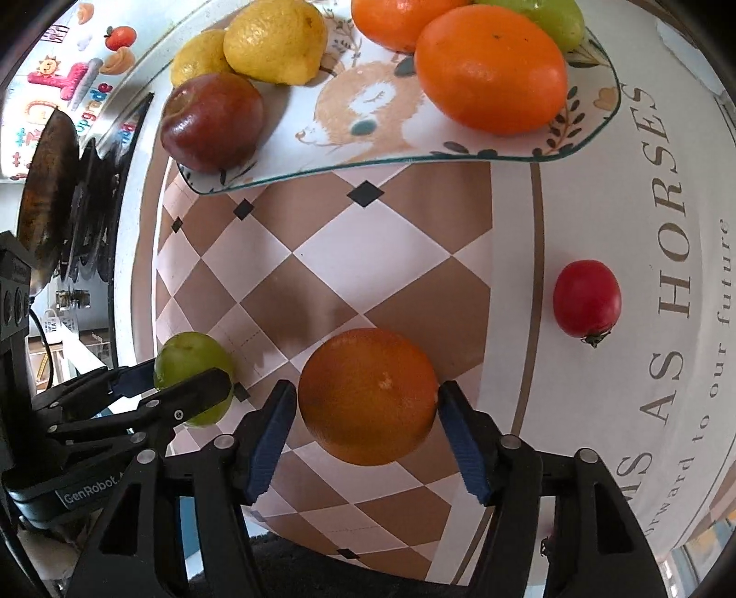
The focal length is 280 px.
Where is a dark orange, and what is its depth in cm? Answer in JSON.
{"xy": [368, 394], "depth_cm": 9.5}
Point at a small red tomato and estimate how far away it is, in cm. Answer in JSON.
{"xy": [585, 299], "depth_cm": 8.3}
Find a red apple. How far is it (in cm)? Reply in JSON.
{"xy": [211, 121], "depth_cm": 10.4}
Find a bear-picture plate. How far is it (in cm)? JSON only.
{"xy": [368, 133], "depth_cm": 12.0}
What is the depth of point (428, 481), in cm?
13.1
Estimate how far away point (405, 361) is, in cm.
10.3
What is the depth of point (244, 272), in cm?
16.2
